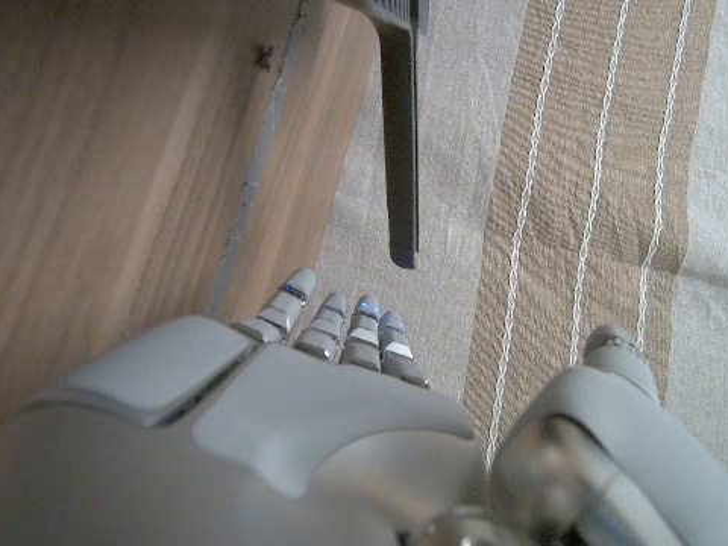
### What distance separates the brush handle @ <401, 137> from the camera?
18.5 centimeters.

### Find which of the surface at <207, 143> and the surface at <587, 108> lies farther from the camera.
The surface at <587, 108>.

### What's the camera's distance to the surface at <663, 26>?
50.9 centimeters.

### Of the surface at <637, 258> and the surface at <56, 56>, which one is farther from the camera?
The surface at <637, 258>.

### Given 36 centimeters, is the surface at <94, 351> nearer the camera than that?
Yes.

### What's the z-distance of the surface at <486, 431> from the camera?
46.4 centimeters.

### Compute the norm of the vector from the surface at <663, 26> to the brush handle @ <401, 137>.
66.1 centimeters.

